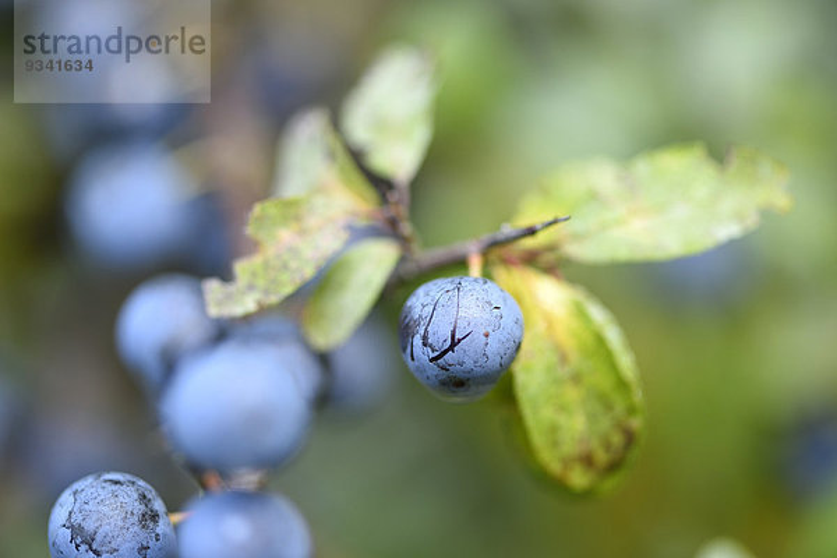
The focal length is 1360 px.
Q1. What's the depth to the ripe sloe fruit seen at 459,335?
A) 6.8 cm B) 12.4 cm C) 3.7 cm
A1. B)

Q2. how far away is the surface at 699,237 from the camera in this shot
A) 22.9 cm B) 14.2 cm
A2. B)

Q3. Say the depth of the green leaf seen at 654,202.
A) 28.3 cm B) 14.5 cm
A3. B)

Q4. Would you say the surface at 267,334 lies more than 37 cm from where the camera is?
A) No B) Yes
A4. A)

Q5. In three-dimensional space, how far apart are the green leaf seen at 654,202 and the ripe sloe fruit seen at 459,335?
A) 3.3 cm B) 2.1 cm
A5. A)

